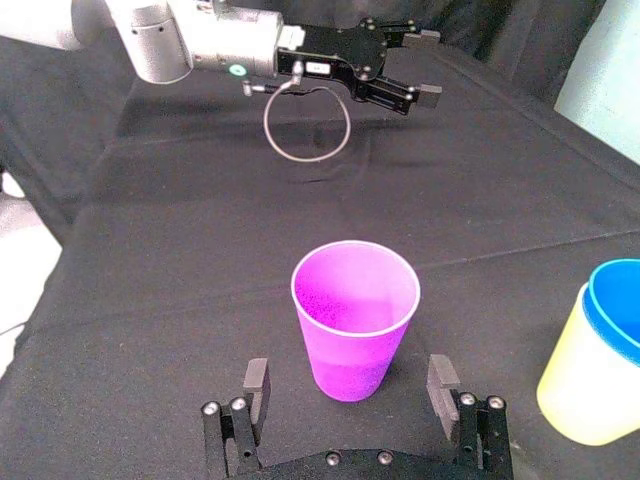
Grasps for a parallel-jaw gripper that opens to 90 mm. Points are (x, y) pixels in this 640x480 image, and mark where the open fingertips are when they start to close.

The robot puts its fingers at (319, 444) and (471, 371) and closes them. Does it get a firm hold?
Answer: No

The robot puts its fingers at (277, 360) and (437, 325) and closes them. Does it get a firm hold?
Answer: Yes

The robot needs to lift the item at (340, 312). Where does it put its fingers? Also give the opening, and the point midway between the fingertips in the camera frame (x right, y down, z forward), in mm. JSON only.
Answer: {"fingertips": [[275, 309], [432, 327]], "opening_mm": 86, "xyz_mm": [16, 39, 215]}

